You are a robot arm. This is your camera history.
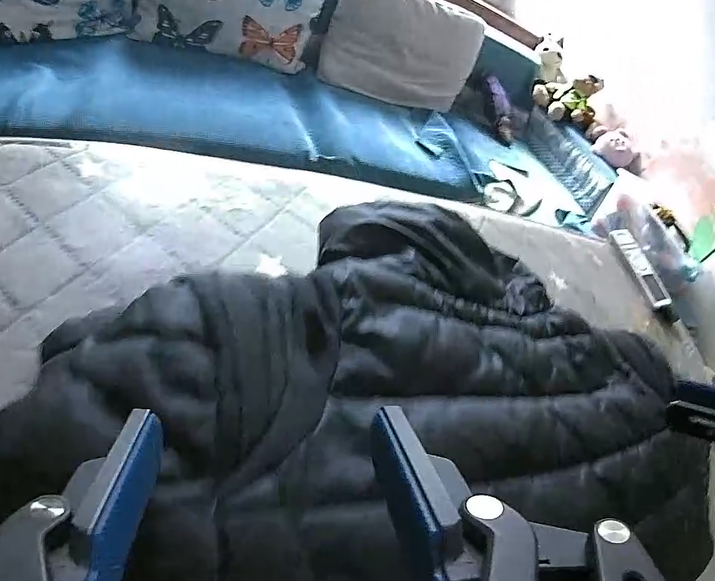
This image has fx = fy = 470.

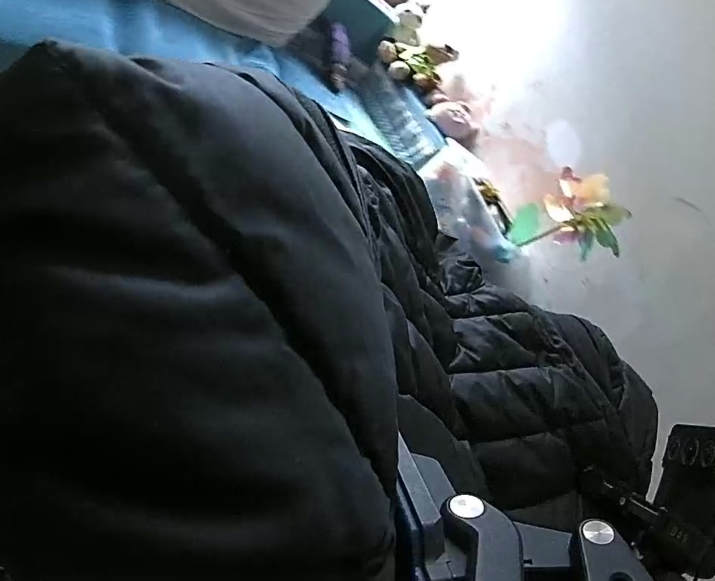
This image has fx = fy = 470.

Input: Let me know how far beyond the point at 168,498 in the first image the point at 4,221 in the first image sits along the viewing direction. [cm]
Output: About 13.2 cm.
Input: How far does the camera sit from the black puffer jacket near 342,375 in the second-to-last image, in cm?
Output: About 23.5 cm.
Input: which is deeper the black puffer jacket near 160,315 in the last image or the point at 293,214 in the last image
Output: The point at 293,214 in the last image.
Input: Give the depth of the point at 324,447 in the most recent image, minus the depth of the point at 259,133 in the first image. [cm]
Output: -138.3 cm.
